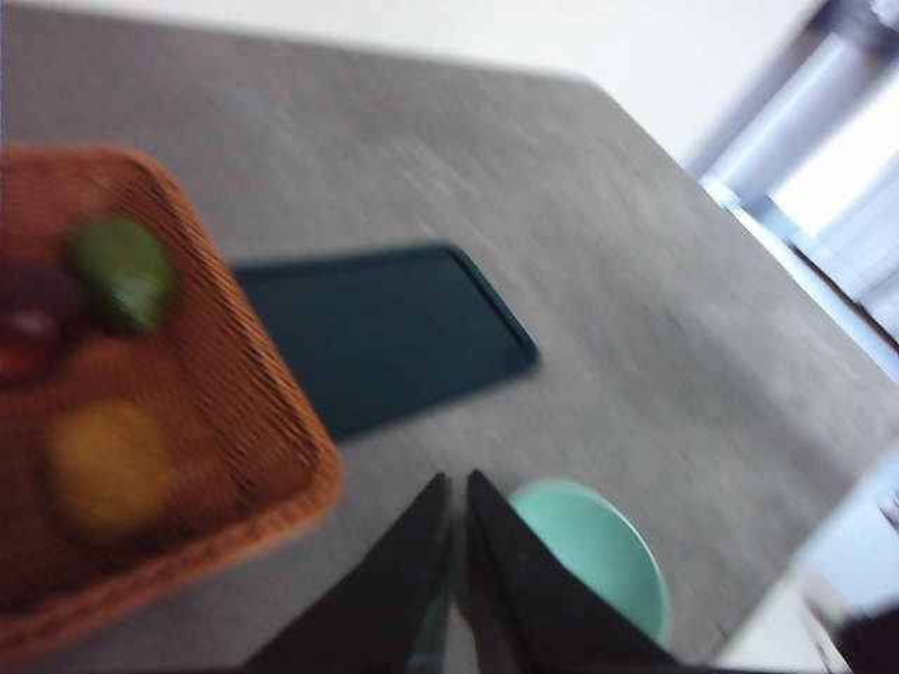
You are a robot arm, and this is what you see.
Left or right of the gripper: the bowl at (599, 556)?
Confirmed: right.
Looking at this frame, how far are the fingertips from the plate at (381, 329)? Use m. Round it.
Roughly 0.39m.
How far is the bowl from where the picture was taken? Use m. Round it.
Close to 0.43m.
vertical offset of the bowl from the tool axis in the gripper frame? Use m. Round it.
Move 0.22m down.
